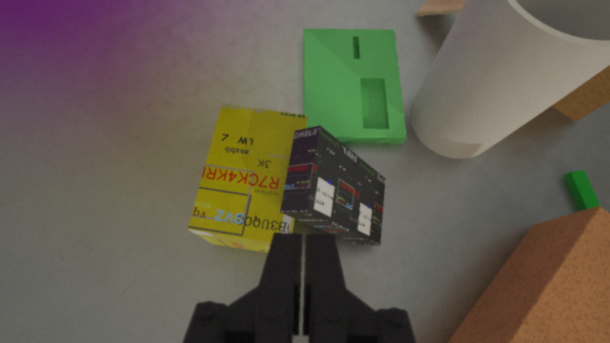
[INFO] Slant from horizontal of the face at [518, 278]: 90°
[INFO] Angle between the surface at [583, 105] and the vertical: 0°
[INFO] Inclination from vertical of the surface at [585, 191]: 89°
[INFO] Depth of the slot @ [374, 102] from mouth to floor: 1 centimetre
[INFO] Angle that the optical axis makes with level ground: 70°
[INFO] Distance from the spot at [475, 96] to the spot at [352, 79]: 13 centimetres
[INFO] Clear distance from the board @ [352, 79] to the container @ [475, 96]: 1 centimetre
